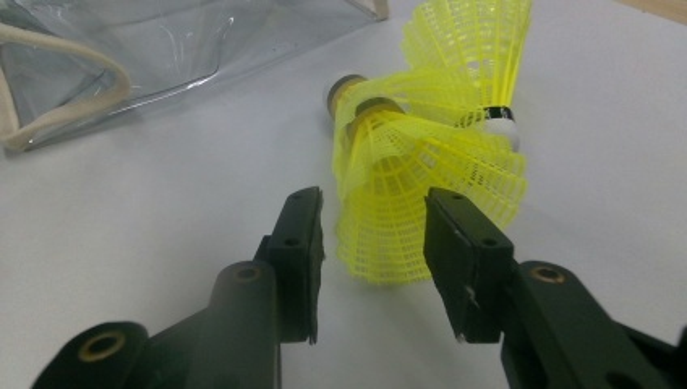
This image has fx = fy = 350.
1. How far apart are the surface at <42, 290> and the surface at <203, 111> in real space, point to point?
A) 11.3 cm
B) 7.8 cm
A) 11.3 cm
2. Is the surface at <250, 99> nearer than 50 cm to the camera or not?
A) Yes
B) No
A) Yes
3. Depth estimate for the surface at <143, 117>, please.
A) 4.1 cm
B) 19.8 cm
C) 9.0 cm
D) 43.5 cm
B) 19.8 cm
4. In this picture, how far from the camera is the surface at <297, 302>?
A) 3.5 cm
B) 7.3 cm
B) 7.3 cm
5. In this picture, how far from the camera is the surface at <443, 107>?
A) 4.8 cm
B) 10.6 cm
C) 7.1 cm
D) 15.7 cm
D) 15.7 cm
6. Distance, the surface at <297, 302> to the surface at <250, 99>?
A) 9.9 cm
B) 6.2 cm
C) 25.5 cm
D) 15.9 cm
D) 15.9 cm
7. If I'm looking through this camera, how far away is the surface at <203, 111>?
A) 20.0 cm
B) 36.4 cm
A) 20.0 cm
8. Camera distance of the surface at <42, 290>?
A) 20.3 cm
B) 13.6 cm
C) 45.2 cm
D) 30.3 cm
B) 13.6 cm
